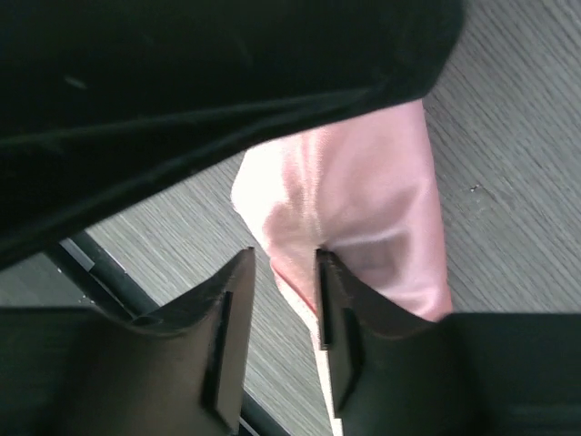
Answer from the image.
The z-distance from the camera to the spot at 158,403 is 6 cm.
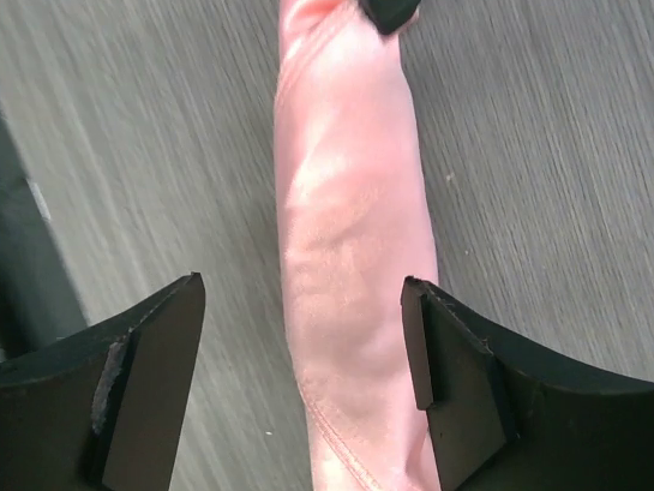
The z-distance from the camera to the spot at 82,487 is 8 cm.
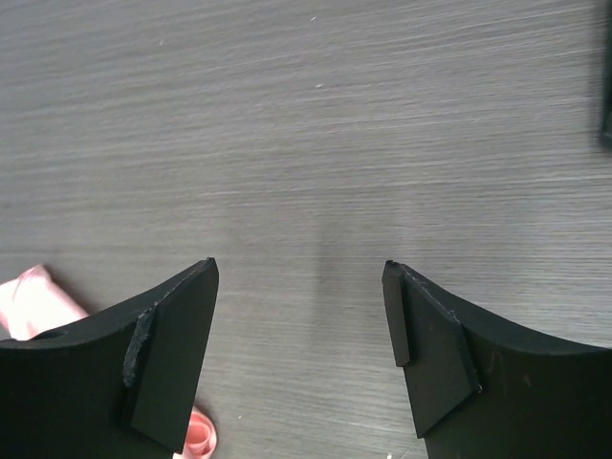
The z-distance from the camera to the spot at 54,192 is 37 cm.
